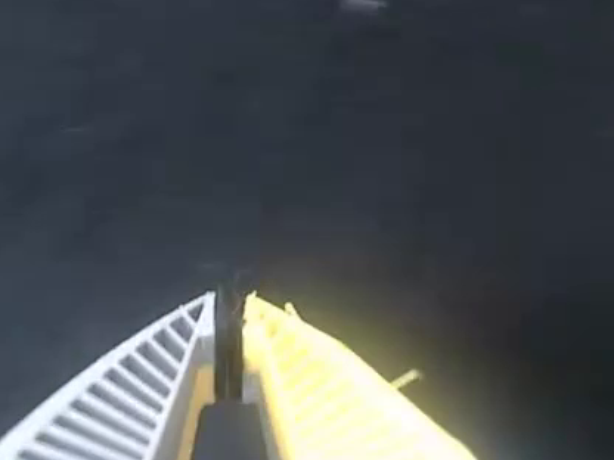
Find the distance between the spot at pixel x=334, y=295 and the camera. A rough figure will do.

~25 centimetres

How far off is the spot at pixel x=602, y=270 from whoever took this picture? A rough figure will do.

~25 centimetres

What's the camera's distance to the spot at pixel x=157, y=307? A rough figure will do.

~25 centimetres

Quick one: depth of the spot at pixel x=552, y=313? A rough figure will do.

~25 centimetres

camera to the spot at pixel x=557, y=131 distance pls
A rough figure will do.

~26 centimetres

